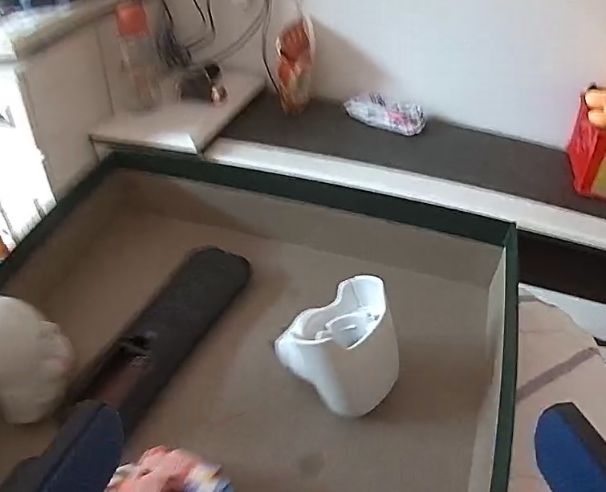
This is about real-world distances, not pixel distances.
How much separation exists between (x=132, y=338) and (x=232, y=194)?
0.389 feet

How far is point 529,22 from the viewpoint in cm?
96.8

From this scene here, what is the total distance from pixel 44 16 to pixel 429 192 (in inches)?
35.00

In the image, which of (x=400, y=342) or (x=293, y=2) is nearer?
(x=400, y=342)

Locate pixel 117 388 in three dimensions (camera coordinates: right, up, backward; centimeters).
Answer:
(-9.7, -7.3, -23.8)

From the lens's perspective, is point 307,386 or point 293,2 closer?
point 307,386

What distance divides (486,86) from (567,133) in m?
0.243

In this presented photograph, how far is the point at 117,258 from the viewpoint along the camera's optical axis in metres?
0.326

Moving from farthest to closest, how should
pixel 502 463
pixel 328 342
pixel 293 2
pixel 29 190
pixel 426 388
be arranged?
pixel 293 2
pixel 29 190
pixel 426 388
pixel 328 342
pixel 502 463

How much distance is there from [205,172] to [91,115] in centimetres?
89.1

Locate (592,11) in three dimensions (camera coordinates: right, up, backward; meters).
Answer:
(0.648, 0.543, -0.892)

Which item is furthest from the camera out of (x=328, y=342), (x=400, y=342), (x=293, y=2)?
(x=293, y=2)

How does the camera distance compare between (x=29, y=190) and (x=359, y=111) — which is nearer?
(x=29, y=190)

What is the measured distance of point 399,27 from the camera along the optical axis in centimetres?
108.7

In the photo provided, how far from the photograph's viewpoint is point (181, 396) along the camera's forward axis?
0.248m

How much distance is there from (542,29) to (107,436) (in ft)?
3.878

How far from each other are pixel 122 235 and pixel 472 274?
0.245 m

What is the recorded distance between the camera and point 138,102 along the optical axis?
1.107 meters

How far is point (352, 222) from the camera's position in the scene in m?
0.312

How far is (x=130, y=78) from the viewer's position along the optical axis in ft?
3.476

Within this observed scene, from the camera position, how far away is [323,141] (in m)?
1.074

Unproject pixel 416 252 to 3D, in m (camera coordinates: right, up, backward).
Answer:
(0.072, -0.004, -0.309)

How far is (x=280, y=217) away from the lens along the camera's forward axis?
32.8 cm
